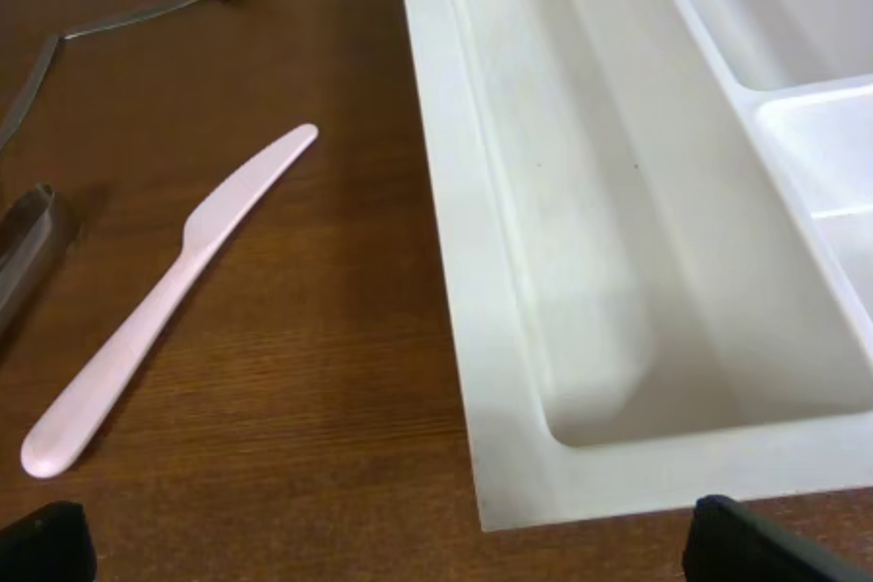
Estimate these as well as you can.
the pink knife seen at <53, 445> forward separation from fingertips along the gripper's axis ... 101 mm
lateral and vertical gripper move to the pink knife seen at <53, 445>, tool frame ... left: 116 mm, down: 64 mm
